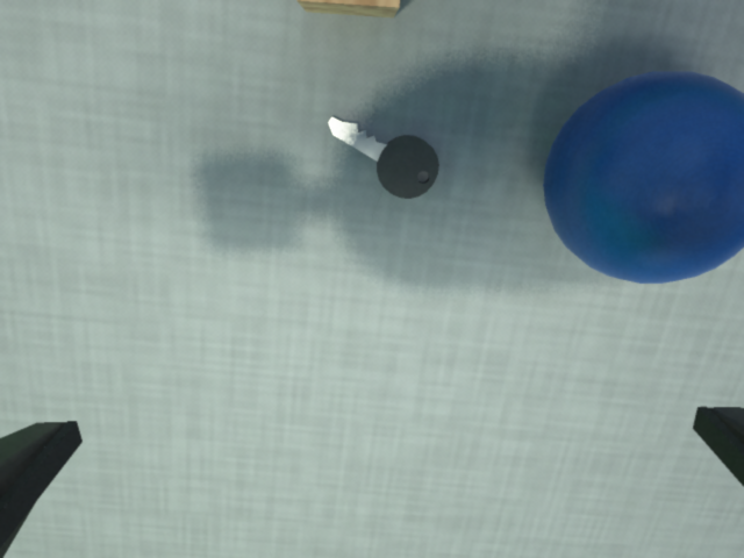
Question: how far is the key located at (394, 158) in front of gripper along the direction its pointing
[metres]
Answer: around 0.09 metres

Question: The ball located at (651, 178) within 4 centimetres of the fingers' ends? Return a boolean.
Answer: false

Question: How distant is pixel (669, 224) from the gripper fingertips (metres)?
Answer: around 0.08 metres

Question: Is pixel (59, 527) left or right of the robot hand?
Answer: left

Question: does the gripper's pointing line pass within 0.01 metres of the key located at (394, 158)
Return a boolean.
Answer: false

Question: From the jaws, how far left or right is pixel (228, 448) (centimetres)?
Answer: left by 6 centimetres

